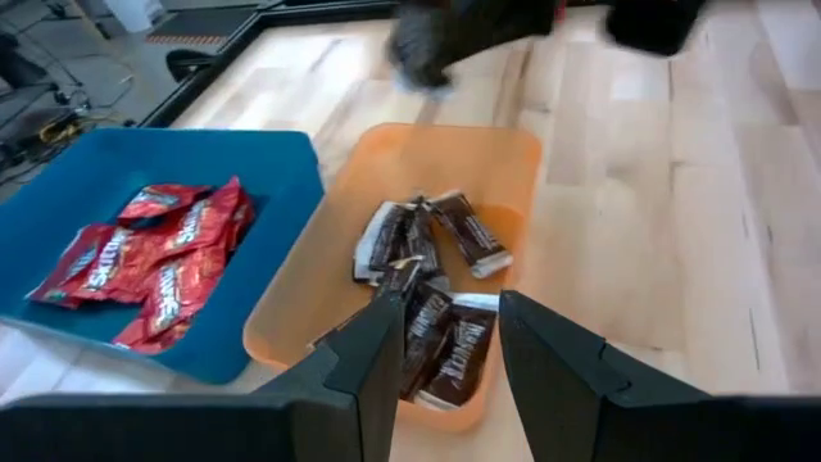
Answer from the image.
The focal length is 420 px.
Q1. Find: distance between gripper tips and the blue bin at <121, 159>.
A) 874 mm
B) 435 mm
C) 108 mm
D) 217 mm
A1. B

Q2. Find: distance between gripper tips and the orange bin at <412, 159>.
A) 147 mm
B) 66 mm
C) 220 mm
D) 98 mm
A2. C

